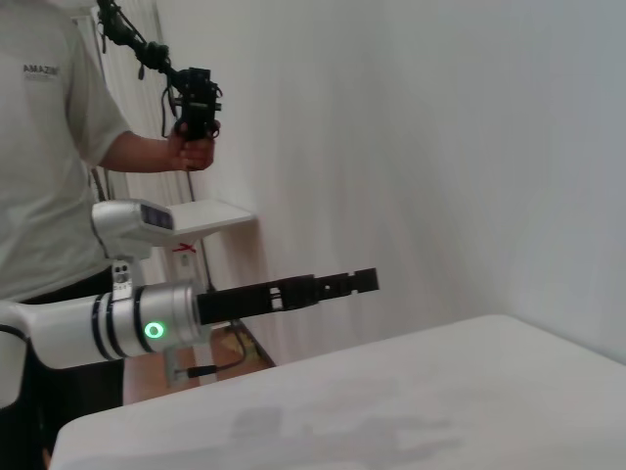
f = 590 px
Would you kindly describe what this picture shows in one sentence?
A robot arm with a dark gripper reaches over an empty white table while a person standing behind it holds a black handheld device.
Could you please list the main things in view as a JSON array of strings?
["robot arm", "black gripper", "person", "black handheld device", "white table", "white shelf or ledge", "wall", "cable"]
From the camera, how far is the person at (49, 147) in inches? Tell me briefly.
The camera is separated from the person at (49, 147) by 39.0 inches.
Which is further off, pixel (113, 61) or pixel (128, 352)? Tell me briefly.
Comparing how far pixel (113, 61) and pixel (128, 352) are from the camera, the farther is pixel (113, 61).
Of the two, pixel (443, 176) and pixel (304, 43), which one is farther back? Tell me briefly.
Given pixel (443, 176) and pixel (304, 43), the farther one from the lens is pixel (304, 43).
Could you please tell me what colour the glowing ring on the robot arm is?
Bright green
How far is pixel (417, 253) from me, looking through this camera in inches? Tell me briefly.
Looking through the camera, pixel (417, 253) is about 40.7 inches away.
